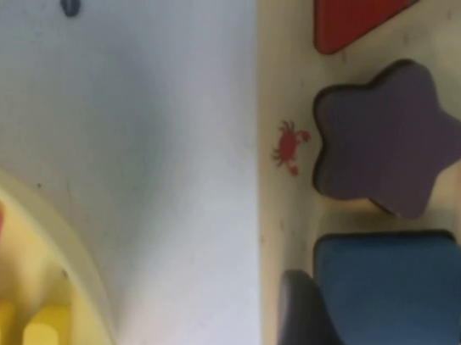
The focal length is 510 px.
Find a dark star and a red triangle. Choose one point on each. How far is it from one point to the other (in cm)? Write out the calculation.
Dark star: pixel (385, 140), depth ≈ 11.9 cm
Red triangle: pixel (351, 20), depth ≈ 11.7 cm
Difference in the image plane ≈ 2.8 cm
Depth difference = 11.9 - 11.7 = 0.2 cm
Total distance = √(difference in the image plane² + depth difference²) = √(2.8² + 0.2²) = 2.8 cm
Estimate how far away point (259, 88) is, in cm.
12.4
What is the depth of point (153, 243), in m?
0.132
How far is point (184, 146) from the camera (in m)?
0.127
